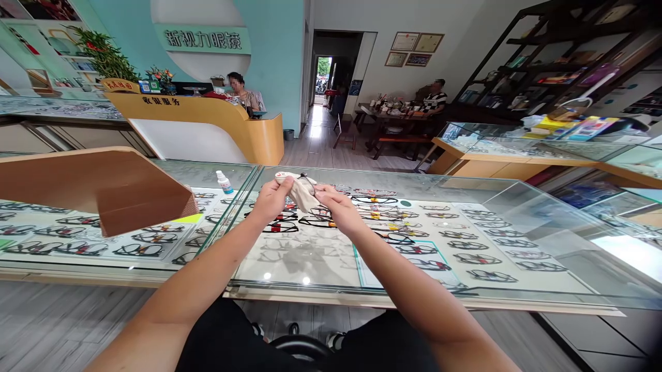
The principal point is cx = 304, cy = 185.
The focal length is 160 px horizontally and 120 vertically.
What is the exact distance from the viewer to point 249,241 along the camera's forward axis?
0.293 metres

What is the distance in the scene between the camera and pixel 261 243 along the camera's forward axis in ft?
1.991

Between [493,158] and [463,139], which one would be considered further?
[463,139]

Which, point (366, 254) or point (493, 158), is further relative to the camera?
point (493, 158)

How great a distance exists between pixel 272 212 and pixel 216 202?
0.616 meters

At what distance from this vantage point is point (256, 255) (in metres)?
0.563

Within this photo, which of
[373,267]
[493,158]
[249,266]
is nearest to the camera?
[373,267]

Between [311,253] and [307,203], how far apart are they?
1.313 ft

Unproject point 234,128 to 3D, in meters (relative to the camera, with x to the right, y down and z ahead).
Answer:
(-0.762, -0.826, 1.755)

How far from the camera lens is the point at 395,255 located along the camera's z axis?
0.274 m

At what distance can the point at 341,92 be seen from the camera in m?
5.228

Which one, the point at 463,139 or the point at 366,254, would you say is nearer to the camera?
the point at 366,254

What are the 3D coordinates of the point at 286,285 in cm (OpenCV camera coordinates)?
(-5.6, 41.5, 50.0)

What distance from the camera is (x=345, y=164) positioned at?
2.507 meters

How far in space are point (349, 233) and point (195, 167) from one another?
1.107 m

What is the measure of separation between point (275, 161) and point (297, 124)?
1.463m

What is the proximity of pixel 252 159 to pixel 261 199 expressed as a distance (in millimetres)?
1909

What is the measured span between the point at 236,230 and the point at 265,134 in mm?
1890

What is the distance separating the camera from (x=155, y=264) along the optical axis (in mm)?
519

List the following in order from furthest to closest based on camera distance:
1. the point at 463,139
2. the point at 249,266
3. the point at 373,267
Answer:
the point at 463,139 → the point at 249,266 → the point at 373,267

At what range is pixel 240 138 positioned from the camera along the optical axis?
184.9 centimetres

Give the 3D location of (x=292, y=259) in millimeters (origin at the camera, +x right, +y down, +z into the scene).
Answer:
(-40, 342, 559)

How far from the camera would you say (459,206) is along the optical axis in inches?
33.27
